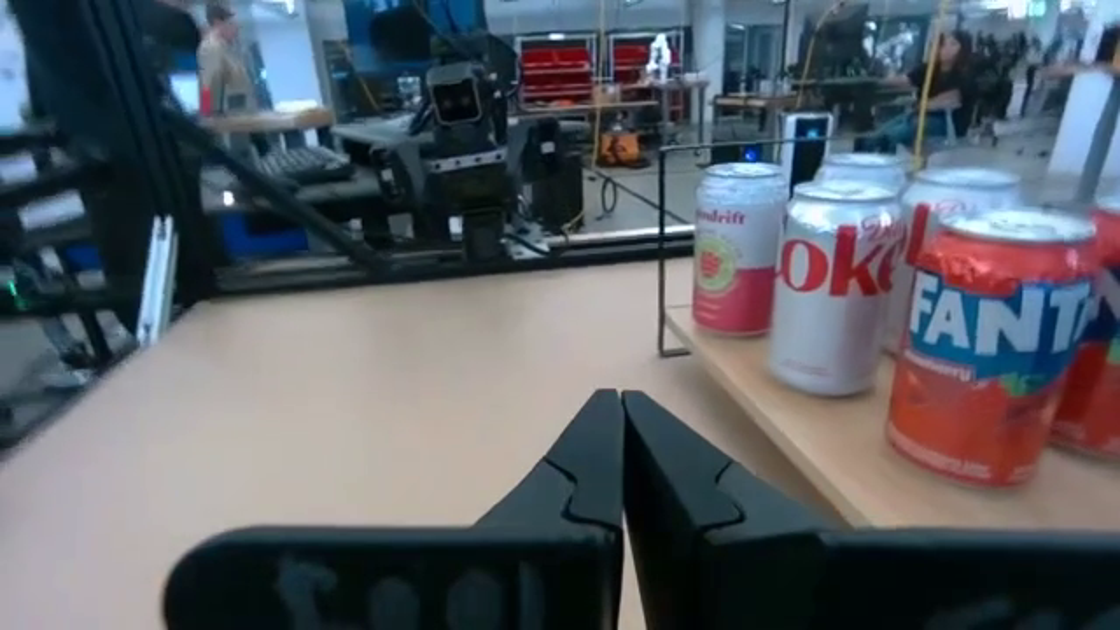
how wide the white can seen at [842, 230] is? Reply in plain English. Answer: Somewhere near 2.4 in.
Give me a length estimate for the white can seen at [842, 230]. Reply in plain English. Answer: About 4.9 in, I think.
Please tell me whether the orange-red Fanta strawberry can seen at [1008, 265] or the white can seen at [842, 230] is farther from the camera. Reply in plain English. Answer: My answer is the white can.
Please report the distance between the lens and the silver-topped can seen at [947, 193]. Reply in plain English. Answer: Maybe 13.1 in.
